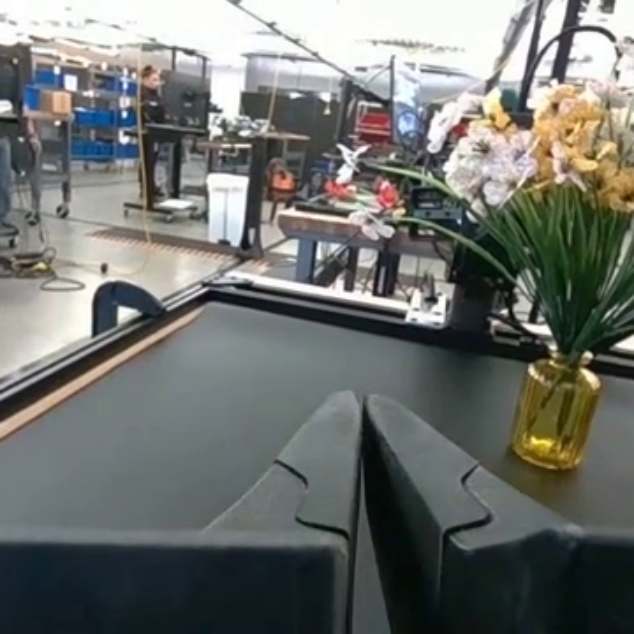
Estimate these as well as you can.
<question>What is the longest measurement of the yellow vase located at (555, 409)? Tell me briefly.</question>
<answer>9.5 cm end to end.</answer>
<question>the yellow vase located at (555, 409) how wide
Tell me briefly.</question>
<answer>About 6.0 cm, judging by the image.</answer>
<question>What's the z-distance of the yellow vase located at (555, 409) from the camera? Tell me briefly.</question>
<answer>Looks like 47.2 cm.</answer>
